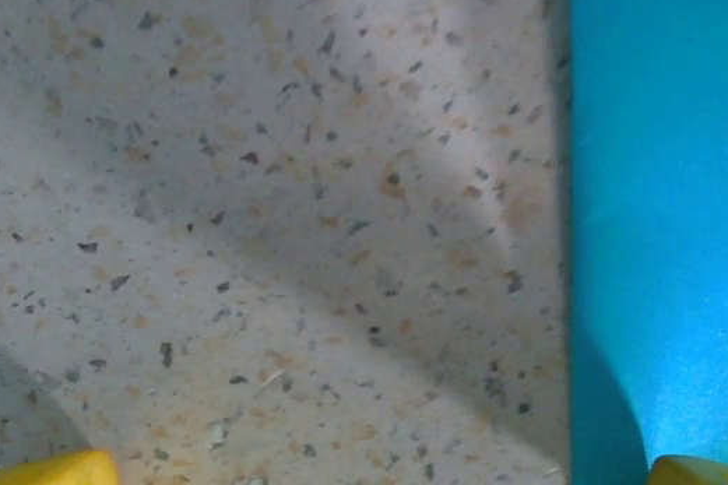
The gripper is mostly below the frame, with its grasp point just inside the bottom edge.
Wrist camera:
Euclidean distance, fingertips → the creased cyan-blue paper sheet at <696, 347>?
Around 5.7 centimeters to the creased cyan-blue paper sheet at <696, 347>.
